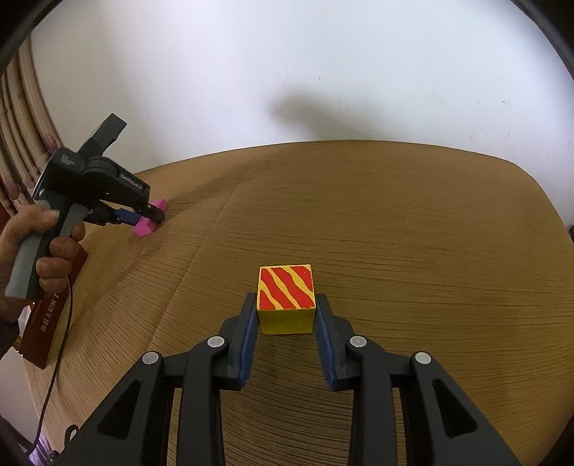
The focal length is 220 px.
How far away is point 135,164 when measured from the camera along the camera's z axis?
528 mm

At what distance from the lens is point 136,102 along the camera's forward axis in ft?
1.191

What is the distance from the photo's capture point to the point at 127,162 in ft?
1.729

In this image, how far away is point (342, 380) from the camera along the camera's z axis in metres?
0.060

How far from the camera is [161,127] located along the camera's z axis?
41.9 centimetres

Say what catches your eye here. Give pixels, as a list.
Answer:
- brown table (395,222)
